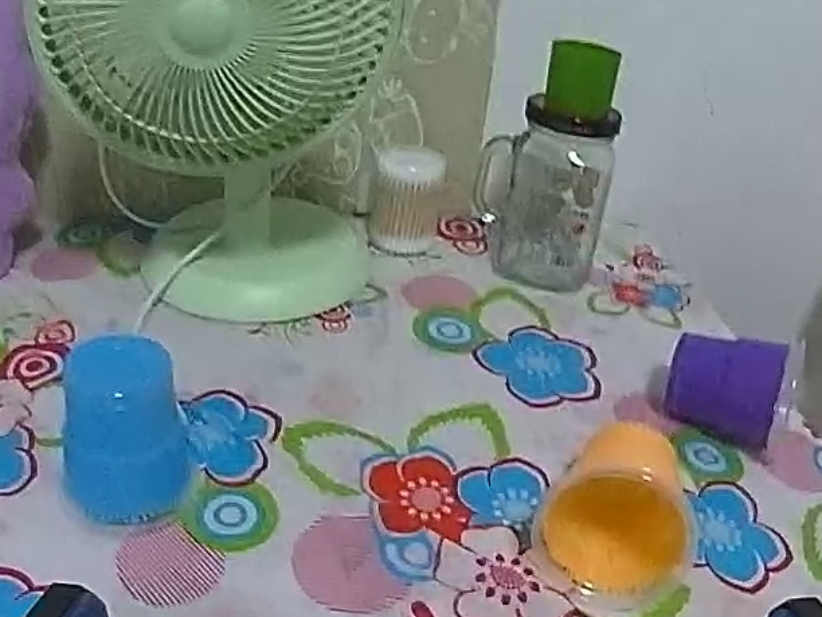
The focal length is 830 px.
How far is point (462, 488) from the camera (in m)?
0.446
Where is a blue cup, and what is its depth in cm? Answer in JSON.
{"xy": [122, 428], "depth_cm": 36.2}
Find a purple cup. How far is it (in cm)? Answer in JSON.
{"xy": [729, 385], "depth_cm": 47.7}
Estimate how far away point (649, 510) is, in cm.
37.5
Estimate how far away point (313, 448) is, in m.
0.458
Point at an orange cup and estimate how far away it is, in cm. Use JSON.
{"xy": [617, 523], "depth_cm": 39.2}
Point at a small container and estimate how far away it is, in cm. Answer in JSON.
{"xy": [410, 199], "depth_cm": 64.4}
